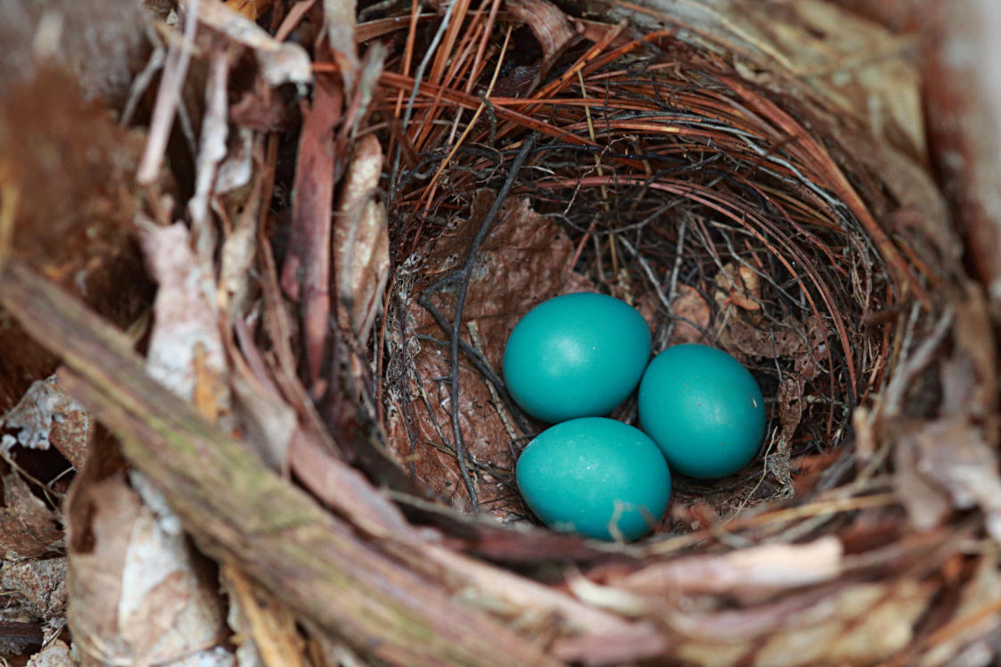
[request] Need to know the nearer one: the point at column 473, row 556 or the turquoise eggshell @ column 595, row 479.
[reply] the point at column 473, row 556
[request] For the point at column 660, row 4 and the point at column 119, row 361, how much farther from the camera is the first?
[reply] 3.0 centimeters
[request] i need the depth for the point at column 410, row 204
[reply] 18.1 centimeters
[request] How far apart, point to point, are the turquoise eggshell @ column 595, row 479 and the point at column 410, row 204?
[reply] 6.1 centimeters
